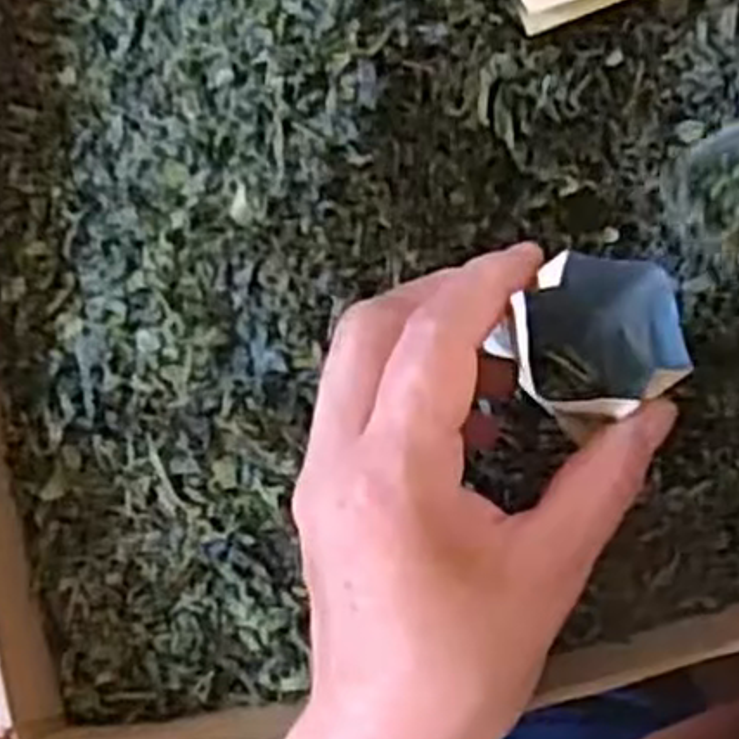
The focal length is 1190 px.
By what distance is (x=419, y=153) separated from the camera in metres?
0.380

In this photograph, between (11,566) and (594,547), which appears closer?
(594,547)

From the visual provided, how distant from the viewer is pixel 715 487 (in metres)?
0.385

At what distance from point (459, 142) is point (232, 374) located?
4.05 inches

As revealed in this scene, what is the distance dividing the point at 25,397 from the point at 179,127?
10.2cm

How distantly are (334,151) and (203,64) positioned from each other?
0.054 metres

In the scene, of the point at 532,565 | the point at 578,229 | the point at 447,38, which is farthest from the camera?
the point at 578,229

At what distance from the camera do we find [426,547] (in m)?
0.290

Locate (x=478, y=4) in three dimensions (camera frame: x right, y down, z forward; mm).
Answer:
(34, -110, 367)

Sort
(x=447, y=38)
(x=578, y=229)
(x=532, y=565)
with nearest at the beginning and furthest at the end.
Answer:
(x=532, y=565)
(x=447, y=38)
(x=578, y=229)

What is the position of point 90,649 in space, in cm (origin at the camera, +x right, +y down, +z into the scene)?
(-8.9, 9.1, 38.8)

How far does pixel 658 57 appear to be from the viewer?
383mm

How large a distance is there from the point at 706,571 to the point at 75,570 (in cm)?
20.6

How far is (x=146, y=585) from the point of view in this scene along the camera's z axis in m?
0.388

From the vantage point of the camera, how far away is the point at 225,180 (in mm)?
371

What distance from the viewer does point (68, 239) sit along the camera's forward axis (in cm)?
41.1

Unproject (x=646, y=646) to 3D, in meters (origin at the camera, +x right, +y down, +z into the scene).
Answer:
(0.086, 0.086, 0.358)

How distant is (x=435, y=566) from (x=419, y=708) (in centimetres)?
3.8

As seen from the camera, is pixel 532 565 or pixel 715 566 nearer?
pixel 532 565

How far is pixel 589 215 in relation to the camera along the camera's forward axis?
1.318ft

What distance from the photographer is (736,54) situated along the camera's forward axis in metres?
0.374

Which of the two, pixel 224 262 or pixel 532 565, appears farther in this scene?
pixel 224 262

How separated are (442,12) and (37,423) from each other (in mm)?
183
